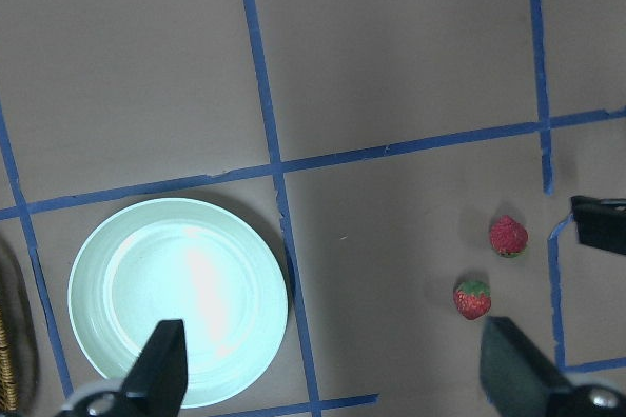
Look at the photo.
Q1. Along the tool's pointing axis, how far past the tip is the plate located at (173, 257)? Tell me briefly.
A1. 286mm more.

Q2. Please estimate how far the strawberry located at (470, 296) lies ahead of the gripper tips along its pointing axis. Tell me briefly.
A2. The strawberry located at (470, 296) is 267mm ahead.

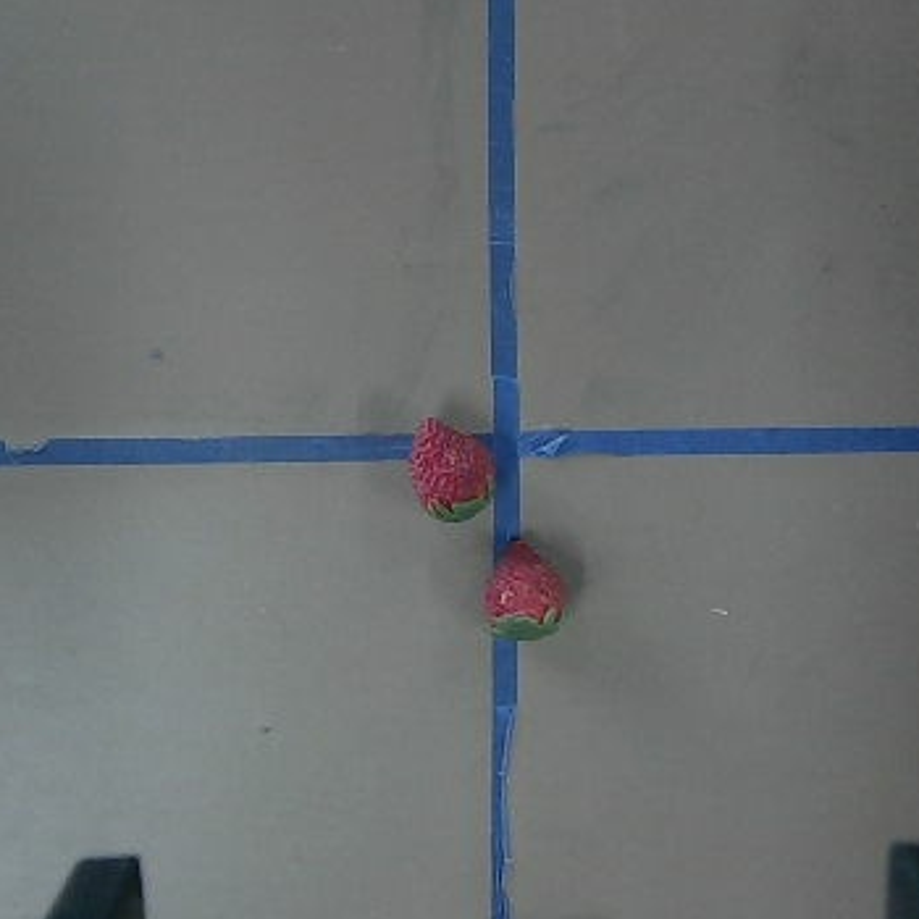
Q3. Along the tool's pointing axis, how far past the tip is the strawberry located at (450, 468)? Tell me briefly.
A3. 277mm more.

